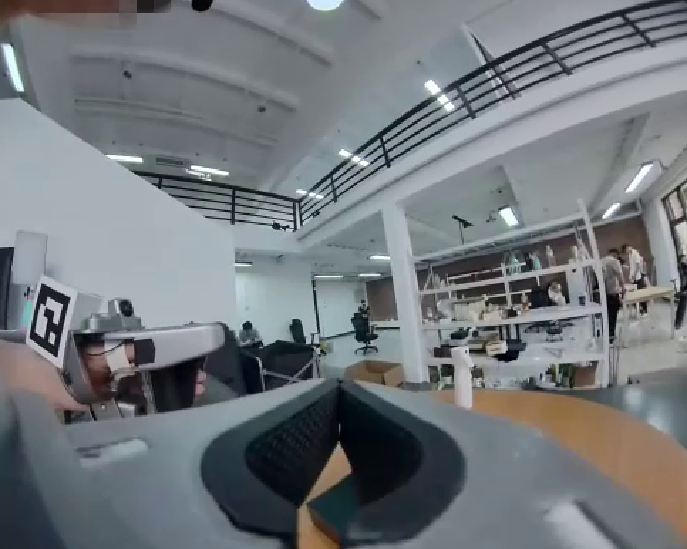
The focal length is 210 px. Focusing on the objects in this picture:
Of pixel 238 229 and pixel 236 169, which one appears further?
pixel 236 169

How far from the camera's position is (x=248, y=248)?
373.2 cm

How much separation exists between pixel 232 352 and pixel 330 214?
107.10 inches

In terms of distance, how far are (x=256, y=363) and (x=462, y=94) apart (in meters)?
3.557

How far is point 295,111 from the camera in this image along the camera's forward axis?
14.640ft

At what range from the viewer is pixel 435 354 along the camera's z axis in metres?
2.460

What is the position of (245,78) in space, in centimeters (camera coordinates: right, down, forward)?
(-205.1, -410.0, 330.3)

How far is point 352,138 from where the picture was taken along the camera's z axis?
5.411 metres

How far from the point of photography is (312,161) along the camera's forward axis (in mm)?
6203

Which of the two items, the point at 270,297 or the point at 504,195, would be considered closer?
the point at 504,195

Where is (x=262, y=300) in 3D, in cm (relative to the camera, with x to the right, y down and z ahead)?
(-188.7, 62.0, 481.0)

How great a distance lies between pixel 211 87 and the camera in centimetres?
324.2

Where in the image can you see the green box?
(336, 511)

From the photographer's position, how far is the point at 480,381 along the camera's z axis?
224.7cm

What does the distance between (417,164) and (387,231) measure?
3.013 ft

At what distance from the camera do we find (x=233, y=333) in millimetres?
1328

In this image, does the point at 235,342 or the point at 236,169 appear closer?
the point at 235,342

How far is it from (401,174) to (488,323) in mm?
1984
